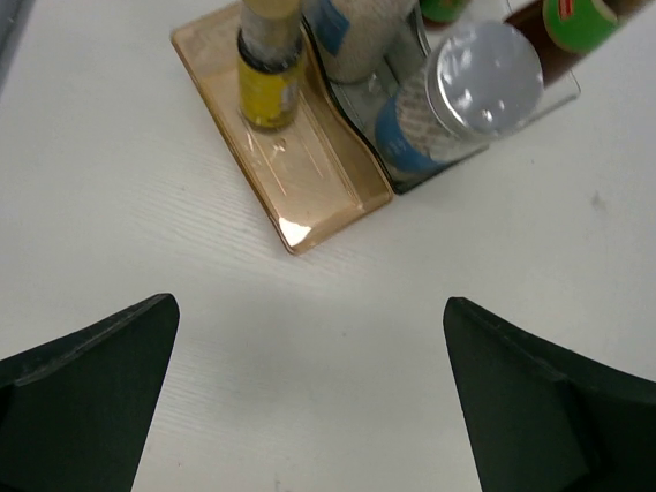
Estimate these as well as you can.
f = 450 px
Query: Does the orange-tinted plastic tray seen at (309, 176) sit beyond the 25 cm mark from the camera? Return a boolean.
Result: true
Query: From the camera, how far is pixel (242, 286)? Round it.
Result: 34 cm
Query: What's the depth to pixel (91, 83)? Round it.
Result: 33 cm
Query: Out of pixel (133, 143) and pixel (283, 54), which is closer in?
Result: pixel (283, 54)
